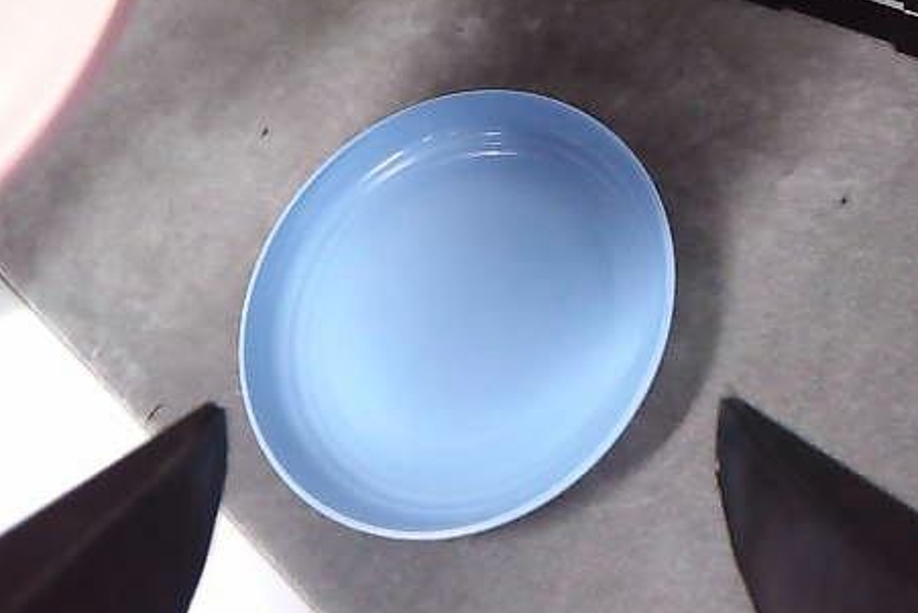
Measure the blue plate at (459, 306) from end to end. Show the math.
Real size ≈ 19.5 cm
Endpoints: (289, 484), (625, 147)
Size in pixels = sqrt((625 - 289)^2 + (484 - 147)^2) = 476 px
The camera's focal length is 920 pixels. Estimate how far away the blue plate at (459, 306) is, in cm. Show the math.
Distance = focal length * real size / size in pixels = 920 * 19.5 / 476 = 37.7 cm
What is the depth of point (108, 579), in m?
0.090
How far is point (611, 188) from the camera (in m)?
0.387
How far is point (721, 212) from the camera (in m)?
0.380
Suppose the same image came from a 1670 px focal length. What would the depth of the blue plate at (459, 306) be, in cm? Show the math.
Distance = focal length * real size / size in pixels = 1670 * 19.5 / 476 = 68.4 cm
